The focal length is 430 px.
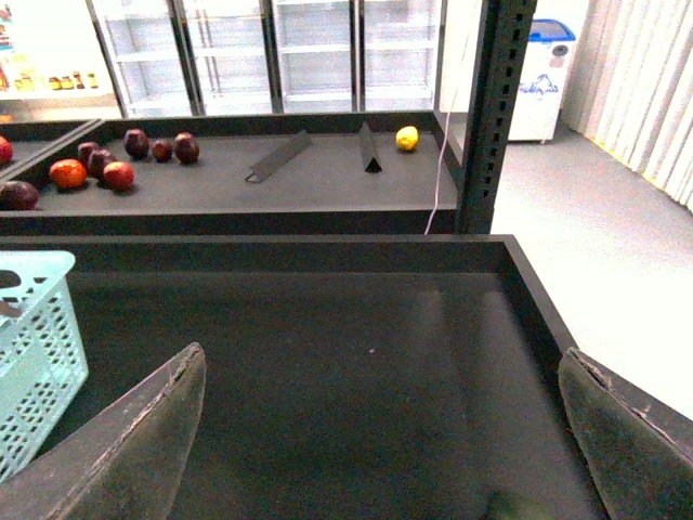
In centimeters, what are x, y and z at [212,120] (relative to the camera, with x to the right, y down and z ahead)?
(-46.1, -49.7, 147.8)

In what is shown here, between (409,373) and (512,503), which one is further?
(409,373)

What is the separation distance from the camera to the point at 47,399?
516 mm

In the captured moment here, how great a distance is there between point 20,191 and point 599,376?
4.153ft

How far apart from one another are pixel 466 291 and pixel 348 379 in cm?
28.5

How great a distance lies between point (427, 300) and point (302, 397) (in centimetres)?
28.2

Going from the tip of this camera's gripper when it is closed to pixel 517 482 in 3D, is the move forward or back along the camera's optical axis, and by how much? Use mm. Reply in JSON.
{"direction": "forward", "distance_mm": 375}

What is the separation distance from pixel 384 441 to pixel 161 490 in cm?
48.3

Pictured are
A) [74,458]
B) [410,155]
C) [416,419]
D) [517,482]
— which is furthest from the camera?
[410,155]

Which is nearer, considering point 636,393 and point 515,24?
point 636,393

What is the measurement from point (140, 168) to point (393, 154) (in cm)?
75.9

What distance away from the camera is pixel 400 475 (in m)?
0.489

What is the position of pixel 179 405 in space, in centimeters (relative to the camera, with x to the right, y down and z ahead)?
(-3.3, 2.7, 8.4)

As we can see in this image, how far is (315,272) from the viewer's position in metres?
0.819

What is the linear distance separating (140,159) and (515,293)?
1181 mm

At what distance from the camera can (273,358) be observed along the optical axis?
640 mm

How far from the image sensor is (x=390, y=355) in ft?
2.106

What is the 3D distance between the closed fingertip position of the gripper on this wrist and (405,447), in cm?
46.5

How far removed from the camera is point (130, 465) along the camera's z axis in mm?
70

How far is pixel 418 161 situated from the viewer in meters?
1.250

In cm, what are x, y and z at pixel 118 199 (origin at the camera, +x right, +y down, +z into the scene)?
(-58.6, -16.8, 110.0)

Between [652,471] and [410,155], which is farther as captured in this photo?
[410,155]

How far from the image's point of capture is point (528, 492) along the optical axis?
0.465m

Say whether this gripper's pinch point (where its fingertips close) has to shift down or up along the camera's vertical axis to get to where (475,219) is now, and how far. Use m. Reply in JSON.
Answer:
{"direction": "up", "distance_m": 0.107}

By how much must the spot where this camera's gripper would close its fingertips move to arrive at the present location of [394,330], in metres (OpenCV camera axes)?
(0.068, 0.082, 0.585)

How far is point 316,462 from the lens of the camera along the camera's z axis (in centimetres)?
50.3

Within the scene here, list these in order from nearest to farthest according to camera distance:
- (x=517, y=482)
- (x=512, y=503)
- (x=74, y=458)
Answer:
(x=74, y=458)
(x=512, y=503)
(x=517, y=482)
